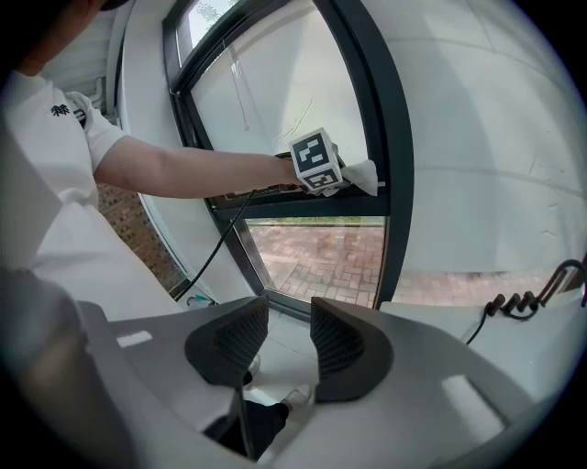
- does the spot at pixel <221, 209> sit further than 10 inches away from the lens
Return JSON.
- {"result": true}
- What is the depth value of the spot at pixel <307, 212>? In inches, please. Return JSON.
- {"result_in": 18}
- Distance, the spot at pixel <316, 132> to the spot at pixel <221, 209>? In inches, please. Return JSON.
- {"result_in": 26}
- Compare the depth of the spot at pixel <316, 132> and the spot at pixel <222, 284>. Which is farther? Return JSON.
- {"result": "spot at pixel <222, 284>"}
- whether the spot at pixel <361, 179> is farther from the viewer than the spot at pixel <360, 139>
Return JSON.
- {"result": false}
